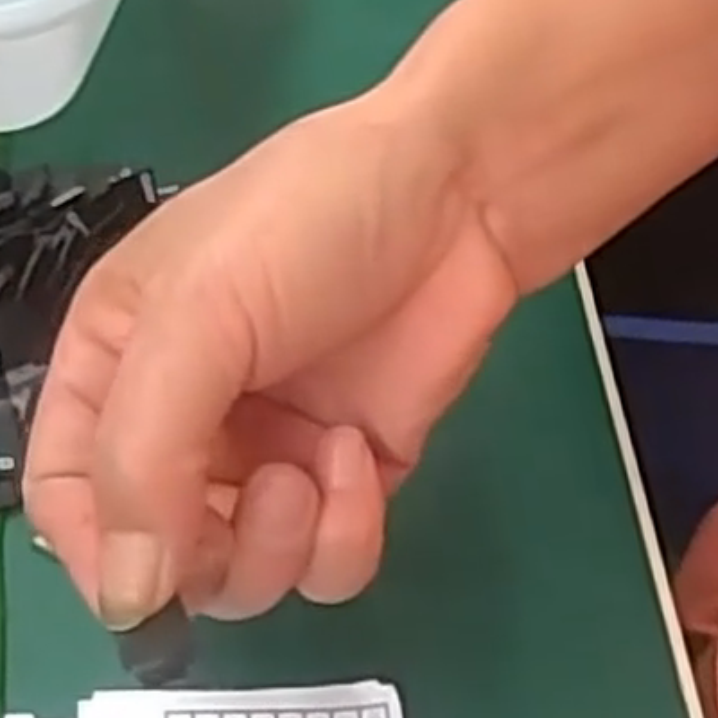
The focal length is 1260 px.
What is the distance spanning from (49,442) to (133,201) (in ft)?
0.424

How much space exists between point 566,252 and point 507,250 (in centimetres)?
2.2

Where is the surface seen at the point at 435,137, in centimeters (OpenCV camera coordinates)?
(1.4, -4.3, 24.4)

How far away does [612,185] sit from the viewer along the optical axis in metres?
0.275

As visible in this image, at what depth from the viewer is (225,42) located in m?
0.702

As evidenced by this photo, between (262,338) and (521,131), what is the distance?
0.239 ft

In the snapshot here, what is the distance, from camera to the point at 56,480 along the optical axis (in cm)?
24.7

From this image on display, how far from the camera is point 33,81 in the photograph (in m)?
0.377

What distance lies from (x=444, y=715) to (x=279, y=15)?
50.1cm

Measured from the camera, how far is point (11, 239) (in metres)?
0.342

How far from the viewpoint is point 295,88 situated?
0.716 meters

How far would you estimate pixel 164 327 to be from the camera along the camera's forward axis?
8.65 inches

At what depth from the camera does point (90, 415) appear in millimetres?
248

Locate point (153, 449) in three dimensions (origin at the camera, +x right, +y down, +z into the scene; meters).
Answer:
(-0.036, 0.016, 0.216)

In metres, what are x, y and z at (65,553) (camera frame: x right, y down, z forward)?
(-0.057, 0.038, 0.241)

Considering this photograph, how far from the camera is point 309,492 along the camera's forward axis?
0.241 meters
